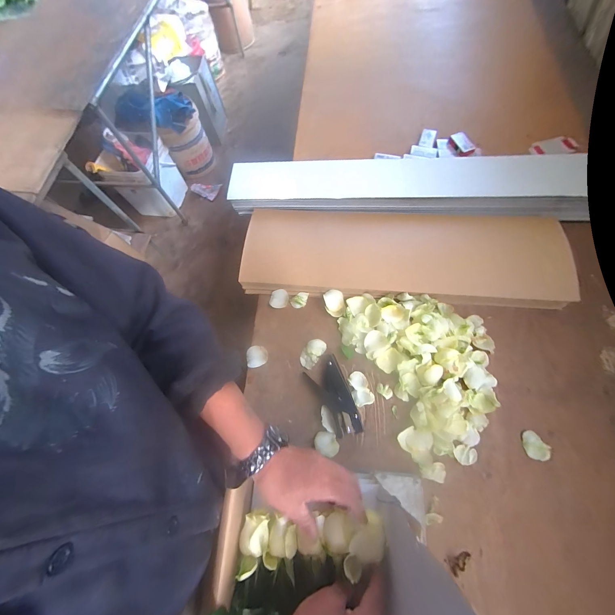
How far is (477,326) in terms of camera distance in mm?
563

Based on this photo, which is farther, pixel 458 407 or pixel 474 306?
pixel 474 306

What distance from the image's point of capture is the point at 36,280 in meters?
0.160

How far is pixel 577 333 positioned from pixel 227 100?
237.4cm

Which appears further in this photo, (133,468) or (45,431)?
(133,468)

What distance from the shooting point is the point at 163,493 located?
227 millimetres

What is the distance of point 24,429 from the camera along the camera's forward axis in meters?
0.145

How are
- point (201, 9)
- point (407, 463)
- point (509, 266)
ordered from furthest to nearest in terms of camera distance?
point (201, 9) → point (509, 266) → point (407, 463)

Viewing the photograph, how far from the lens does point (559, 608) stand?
41.1cm

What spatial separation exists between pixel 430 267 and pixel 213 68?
2.323 meters

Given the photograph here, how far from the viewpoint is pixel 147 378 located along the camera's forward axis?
0.229 meters

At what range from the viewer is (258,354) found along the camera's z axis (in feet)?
1.899

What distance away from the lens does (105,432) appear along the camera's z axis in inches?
7.04

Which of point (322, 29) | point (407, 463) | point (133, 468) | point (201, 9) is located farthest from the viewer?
point (201, 9)

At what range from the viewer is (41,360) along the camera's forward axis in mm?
157

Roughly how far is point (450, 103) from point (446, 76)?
0.431 ft

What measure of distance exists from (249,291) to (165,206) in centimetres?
122.8

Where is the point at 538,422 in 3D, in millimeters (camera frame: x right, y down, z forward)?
(429, 214, 500)

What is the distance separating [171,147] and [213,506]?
1.840 meters

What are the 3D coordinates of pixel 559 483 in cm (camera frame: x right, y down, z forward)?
(43.7, 30.6, 46.7)

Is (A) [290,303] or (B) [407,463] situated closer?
(B) [407,463]

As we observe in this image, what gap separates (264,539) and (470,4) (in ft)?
5.947

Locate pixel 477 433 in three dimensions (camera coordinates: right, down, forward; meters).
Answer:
(0.316, 0.234, 0.501)
